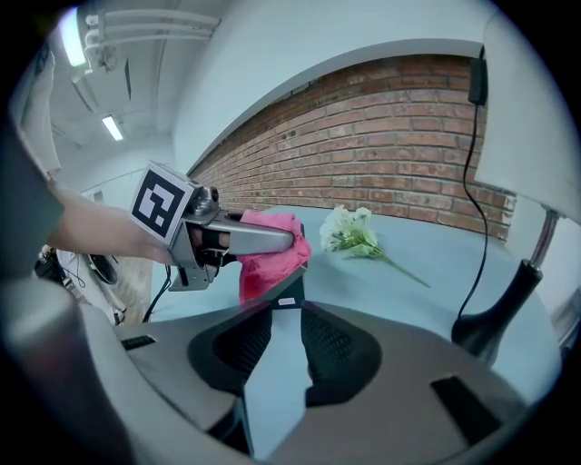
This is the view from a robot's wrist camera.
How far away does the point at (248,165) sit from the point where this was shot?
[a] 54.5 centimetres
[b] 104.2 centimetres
b
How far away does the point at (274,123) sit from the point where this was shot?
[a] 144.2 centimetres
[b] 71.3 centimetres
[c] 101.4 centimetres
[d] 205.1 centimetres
b
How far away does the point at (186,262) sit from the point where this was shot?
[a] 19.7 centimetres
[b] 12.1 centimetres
b
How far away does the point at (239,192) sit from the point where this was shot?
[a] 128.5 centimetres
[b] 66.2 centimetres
a
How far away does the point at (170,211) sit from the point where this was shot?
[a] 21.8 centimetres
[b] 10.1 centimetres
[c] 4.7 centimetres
b
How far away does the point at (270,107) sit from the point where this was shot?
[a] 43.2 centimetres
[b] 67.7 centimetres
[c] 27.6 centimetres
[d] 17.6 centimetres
b
